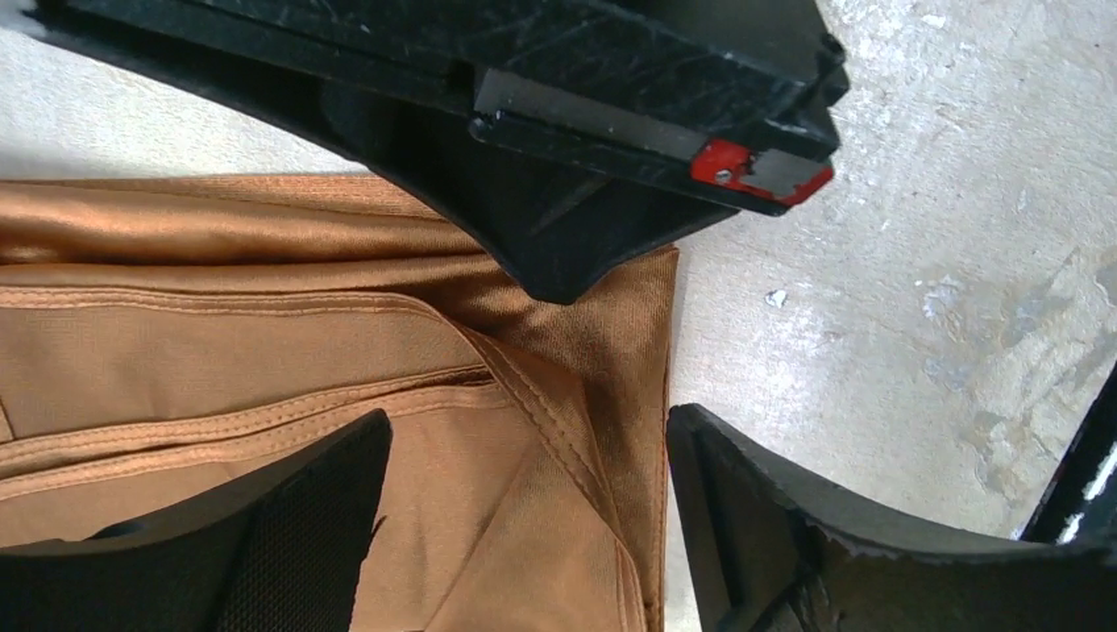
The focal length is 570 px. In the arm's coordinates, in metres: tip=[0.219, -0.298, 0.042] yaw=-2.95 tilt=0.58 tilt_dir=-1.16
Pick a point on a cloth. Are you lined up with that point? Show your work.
Cloth: pixel (235, 310)
Spot straight below the gripper: (539, 411)
Offset right in the image ≈ -0.098 m
Offset up in the image ≈ 0.020 m
Image right, in the arm's axes = (cos(yaw), sin(yaw)) = (cos(-2.95), sin(-2.95)) = (-0.982, -0.190)
Image up, in the arm's axes = (-sin(yaw), cos(yaw)) = (0.190, -0.982)
Move = offset right × image right + offset up × image up = -0.098 × (-0.982, -0.190) + 0.020 × (0.190, -0.982) = (0.100, -0.001) m
Target = tip + move = (0.219, -0.298) + (0.100, -0.001) = (0.319, -0.299) m
Length of the move = √(0.100² + (-0.001)²) = 0.100 m
Lined up (within 0.02 m)? 0.100 ≥ 0.02, so no
